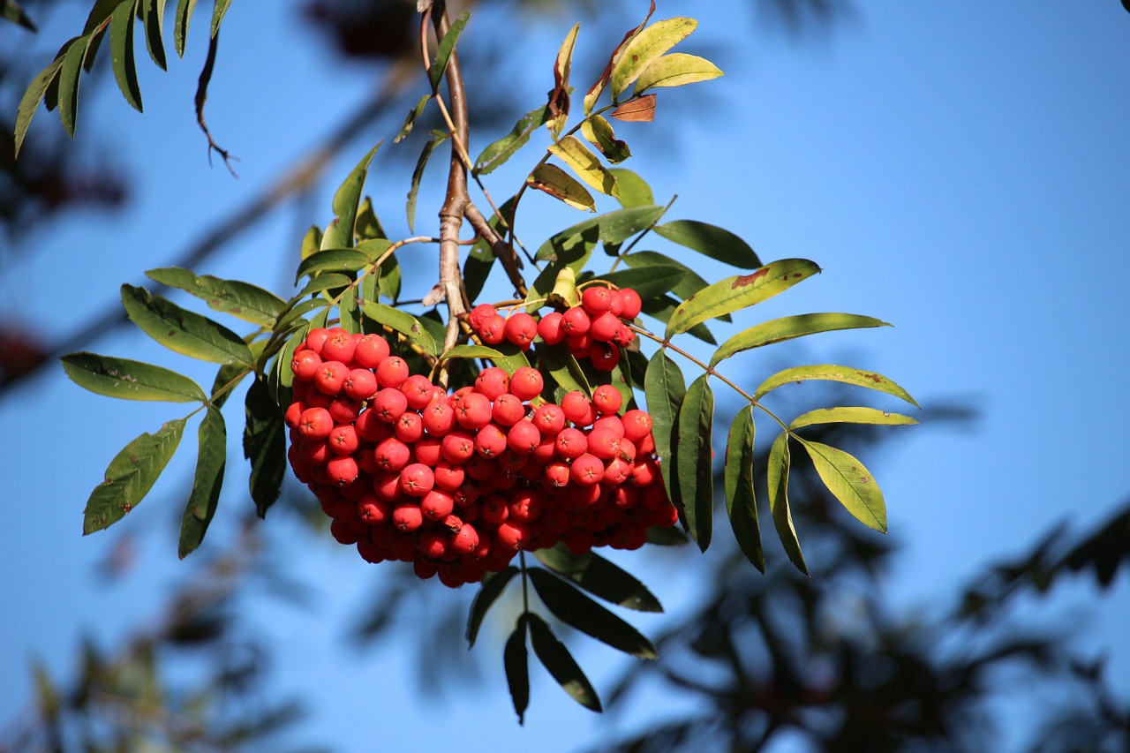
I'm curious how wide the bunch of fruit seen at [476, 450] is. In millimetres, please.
94
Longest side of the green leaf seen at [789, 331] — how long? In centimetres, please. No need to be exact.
5
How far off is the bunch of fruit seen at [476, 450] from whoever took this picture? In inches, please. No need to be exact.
14
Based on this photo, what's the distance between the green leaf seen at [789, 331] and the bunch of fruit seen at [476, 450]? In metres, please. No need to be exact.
0.09
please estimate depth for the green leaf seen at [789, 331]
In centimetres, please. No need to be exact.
36
